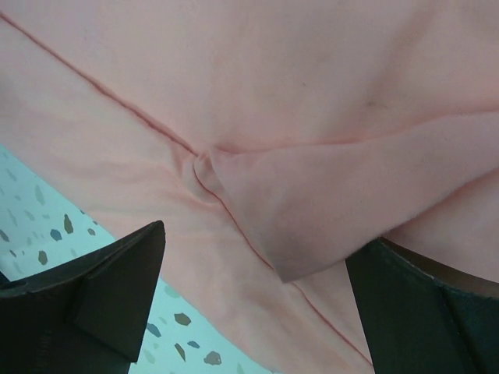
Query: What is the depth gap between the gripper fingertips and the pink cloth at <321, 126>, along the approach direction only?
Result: about 3.3 cm
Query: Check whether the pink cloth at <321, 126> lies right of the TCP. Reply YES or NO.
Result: YES
